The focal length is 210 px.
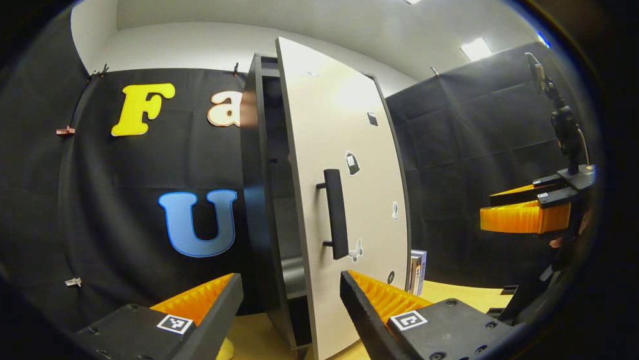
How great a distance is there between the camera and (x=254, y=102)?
40.5 centimetres

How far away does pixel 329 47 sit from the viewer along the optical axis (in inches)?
61.51

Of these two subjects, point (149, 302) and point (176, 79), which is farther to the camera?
point (176, 79)

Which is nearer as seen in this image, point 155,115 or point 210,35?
point 155,115

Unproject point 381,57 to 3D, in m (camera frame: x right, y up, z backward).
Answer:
(0.772, 1.545, -1.864)

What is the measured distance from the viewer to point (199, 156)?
29.56 inches

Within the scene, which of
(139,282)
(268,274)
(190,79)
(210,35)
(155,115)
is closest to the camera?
(268,274)

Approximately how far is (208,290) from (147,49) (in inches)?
57.57

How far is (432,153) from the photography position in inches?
46.71

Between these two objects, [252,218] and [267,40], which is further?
[267,40]

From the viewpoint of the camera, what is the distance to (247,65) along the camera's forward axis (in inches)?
40.19

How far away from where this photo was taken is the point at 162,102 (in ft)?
2.230

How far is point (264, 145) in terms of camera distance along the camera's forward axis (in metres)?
0.381

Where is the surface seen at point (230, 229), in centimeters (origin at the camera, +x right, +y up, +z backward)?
(-35.9, -23.6, -76.0)

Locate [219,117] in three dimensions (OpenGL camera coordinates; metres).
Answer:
(-0.461, 0.338, -0.840)

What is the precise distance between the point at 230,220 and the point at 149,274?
460 mm

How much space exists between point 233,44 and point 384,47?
156.1cm

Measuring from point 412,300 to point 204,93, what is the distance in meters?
1.110

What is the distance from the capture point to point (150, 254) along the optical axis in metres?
0.552

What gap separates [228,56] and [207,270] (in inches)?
53.01

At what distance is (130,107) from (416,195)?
173.9 centimetres

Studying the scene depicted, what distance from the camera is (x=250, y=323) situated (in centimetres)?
61.4

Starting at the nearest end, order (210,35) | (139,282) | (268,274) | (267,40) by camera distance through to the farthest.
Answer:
1. (268,274)
2. (139,282)
3. (210,35)
4. (267,40)
